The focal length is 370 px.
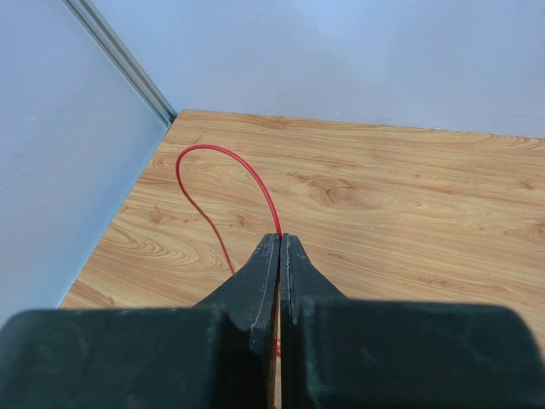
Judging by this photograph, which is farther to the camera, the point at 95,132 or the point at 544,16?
the point at 95,132

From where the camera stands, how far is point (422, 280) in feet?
1.619

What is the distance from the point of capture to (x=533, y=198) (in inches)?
19.59

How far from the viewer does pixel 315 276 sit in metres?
0.097

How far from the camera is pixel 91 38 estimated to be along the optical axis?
2.326 ft

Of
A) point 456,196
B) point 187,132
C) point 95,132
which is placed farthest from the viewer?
point 187,132

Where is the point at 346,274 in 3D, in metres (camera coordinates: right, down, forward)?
(0.109, 0.102, 0.533)

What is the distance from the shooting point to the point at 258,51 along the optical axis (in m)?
0.613

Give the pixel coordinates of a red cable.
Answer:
[201, 146]

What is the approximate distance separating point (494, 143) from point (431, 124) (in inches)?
3.91

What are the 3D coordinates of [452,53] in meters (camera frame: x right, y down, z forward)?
(0.240, -0.201, 0.479)

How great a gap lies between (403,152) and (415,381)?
0.621 meters

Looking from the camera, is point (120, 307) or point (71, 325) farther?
point (120, 307)

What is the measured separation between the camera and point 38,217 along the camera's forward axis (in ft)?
2.229

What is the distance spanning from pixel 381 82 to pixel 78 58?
1.843 ft

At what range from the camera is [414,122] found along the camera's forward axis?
616mm

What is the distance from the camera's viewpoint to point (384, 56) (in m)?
0.524

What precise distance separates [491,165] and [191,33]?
1.760ft
